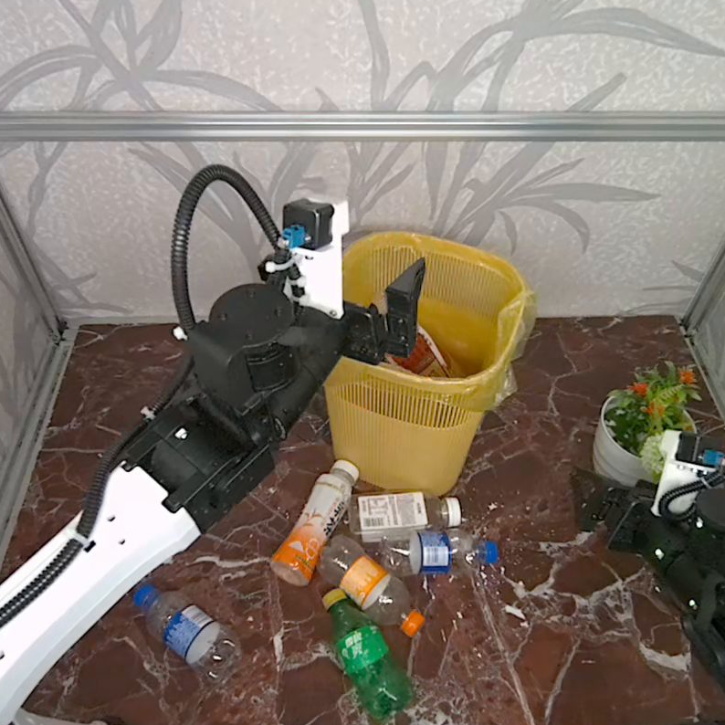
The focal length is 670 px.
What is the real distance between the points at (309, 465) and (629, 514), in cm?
49.1
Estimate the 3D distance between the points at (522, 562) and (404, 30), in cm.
73.5
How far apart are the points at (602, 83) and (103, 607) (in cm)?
91.6
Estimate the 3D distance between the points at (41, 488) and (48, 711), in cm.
32.8
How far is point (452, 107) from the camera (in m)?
0.964
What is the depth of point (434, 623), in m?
0.886
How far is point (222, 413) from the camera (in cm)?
49.3
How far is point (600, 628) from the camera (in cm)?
87.5
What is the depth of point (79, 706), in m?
0.815
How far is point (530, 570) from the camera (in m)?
0.932
